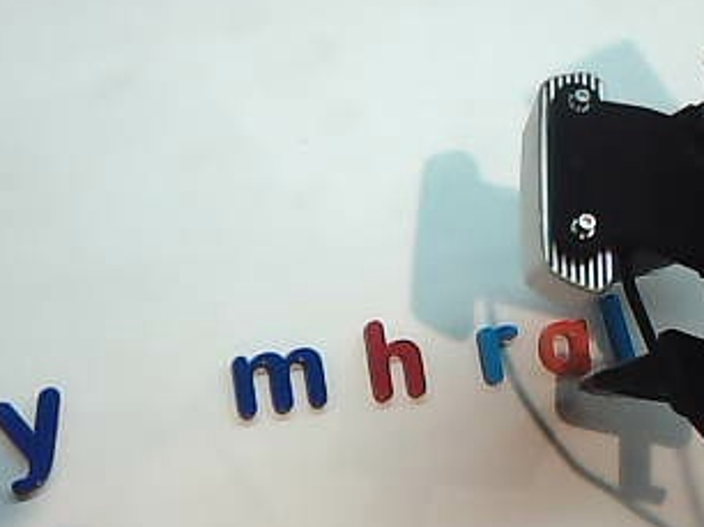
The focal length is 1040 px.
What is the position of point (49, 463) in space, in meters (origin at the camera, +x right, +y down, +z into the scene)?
(-0.104, 0.069, 0.376)

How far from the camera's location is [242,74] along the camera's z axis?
44.2 cm

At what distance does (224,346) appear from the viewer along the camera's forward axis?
1.327 ft

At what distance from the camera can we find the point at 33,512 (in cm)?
37.4

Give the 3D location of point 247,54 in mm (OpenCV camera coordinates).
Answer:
(-44, -88, 446)

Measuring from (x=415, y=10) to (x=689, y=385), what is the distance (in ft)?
0.73

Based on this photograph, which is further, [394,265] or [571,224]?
[394,265]

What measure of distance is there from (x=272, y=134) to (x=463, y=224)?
88mm

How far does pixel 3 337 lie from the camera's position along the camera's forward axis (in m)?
0.39

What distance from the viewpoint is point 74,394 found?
1.275 ft

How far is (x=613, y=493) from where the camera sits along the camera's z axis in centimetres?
41.6

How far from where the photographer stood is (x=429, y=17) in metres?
0.47

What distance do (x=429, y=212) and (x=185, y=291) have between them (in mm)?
106

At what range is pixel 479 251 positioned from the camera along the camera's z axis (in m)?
0.44

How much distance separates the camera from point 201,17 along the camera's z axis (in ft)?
1.47

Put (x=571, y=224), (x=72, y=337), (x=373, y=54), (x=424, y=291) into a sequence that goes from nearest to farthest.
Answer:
(x=571, y=224) < (x=72, y=337) < (x=424, y=291) < (x=373, y=54)

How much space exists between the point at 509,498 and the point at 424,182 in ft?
0.44

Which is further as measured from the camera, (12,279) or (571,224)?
(12,279)

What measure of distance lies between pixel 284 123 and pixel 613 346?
0.17m

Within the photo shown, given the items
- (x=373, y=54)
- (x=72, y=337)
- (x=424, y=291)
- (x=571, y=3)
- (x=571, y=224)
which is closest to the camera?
(x=571, y=224)

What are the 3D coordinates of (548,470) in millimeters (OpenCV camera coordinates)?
(79, 83, 414)

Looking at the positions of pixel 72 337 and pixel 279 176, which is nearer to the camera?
pixel 72 337

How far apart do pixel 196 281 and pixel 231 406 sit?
0.164 ft
